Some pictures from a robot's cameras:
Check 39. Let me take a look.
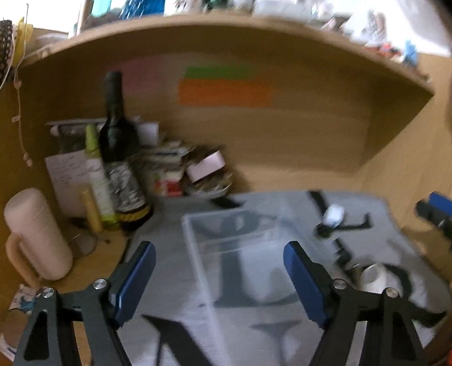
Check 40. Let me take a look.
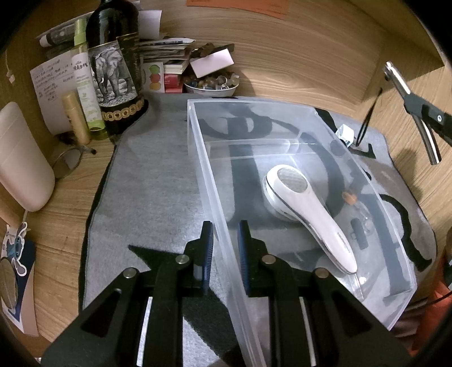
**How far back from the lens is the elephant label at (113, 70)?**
0.139m.

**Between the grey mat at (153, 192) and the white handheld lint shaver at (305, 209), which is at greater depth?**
The grey mat.

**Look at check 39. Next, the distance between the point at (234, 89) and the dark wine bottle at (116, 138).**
0.277m.

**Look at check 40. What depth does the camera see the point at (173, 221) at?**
0.164m.

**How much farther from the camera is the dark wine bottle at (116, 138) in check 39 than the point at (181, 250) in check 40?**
0.109m.

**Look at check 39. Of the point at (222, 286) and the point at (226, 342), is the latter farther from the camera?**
Nope.

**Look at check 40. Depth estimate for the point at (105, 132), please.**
0.230m.

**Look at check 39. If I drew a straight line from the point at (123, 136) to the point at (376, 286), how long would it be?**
0.442m.

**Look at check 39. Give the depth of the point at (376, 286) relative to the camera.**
0.200m.

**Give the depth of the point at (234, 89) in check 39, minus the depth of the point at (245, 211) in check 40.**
0.230m.

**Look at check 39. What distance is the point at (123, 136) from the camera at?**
0.263m.

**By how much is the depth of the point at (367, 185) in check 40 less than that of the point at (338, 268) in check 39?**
0.145m.

